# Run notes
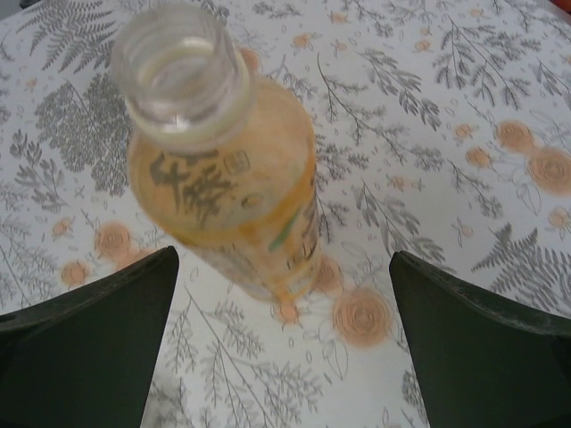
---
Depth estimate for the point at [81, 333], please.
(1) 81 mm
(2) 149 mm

(1) 81 mm

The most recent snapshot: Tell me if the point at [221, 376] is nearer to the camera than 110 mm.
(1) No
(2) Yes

(1) No

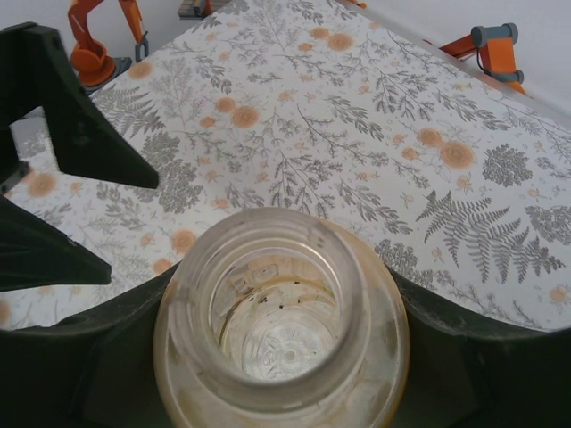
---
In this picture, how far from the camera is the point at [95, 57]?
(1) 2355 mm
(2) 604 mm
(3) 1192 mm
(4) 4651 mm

(2) 604 mm

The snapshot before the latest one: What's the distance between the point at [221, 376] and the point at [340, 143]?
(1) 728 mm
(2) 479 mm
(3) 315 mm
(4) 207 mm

(4) 207 mm

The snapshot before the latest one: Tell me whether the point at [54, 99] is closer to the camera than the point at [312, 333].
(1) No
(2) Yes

(1) No

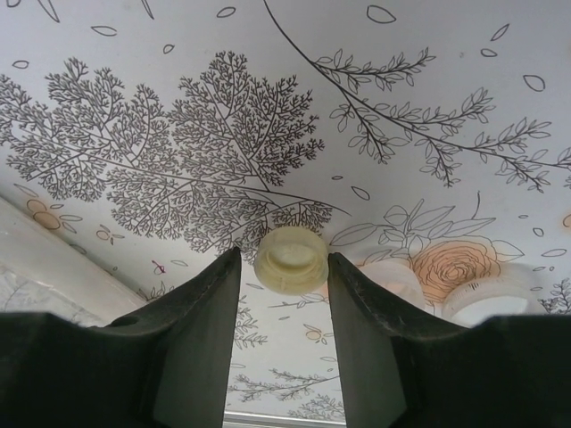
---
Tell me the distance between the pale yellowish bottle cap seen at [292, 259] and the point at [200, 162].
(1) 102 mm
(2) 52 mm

(2) 52 mm

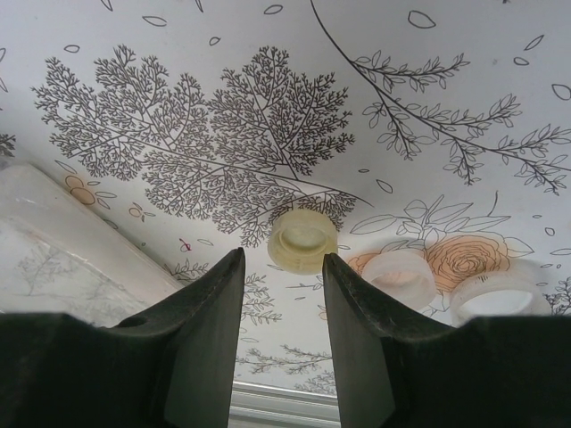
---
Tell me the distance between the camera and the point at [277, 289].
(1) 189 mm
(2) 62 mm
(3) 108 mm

(1) 189 mm

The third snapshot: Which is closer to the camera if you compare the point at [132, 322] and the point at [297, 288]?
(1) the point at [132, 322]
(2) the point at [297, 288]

(1) the point at [132, 322]

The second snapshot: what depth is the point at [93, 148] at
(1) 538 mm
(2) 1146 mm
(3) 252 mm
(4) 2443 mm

(3) 252 mm

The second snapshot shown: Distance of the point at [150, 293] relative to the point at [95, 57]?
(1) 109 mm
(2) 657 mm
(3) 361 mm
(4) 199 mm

(2) 657 mm

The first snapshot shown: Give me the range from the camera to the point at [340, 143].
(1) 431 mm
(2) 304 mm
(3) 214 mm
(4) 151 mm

(2) 304 mm

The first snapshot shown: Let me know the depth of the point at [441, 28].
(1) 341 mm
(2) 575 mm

(1) 341 mm

